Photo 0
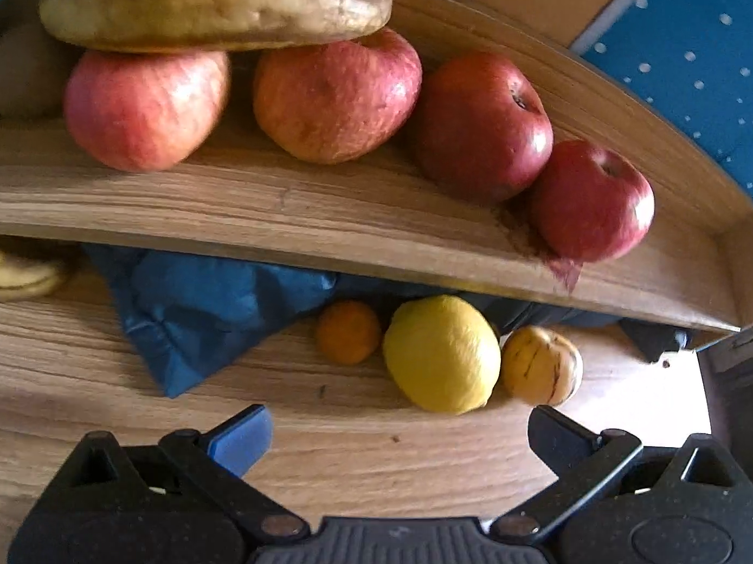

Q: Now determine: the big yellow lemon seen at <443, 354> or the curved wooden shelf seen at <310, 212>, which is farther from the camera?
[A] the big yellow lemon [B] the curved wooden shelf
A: [A]
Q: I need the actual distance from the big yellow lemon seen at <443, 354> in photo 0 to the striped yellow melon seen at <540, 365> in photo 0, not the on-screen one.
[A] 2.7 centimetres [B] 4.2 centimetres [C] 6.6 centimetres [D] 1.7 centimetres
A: [C]
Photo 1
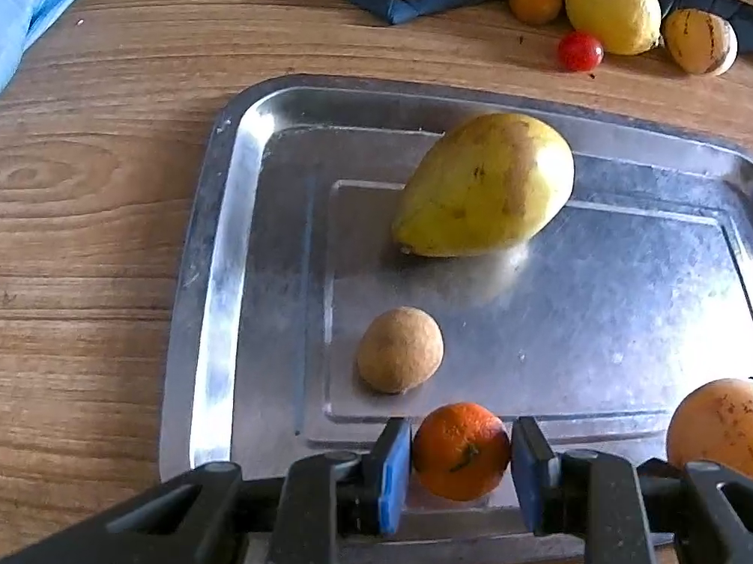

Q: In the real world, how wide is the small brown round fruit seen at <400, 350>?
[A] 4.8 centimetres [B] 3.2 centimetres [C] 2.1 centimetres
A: [B]
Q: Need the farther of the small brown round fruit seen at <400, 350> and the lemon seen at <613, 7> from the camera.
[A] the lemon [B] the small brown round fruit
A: [A]
